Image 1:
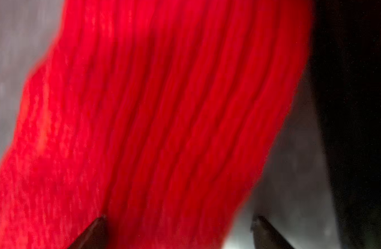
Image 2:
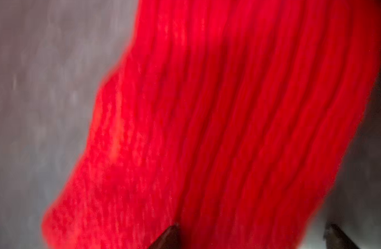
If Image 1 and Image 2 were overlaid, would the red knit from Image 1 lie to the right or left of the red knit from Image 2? left
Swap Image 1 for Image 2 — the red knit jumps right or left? right
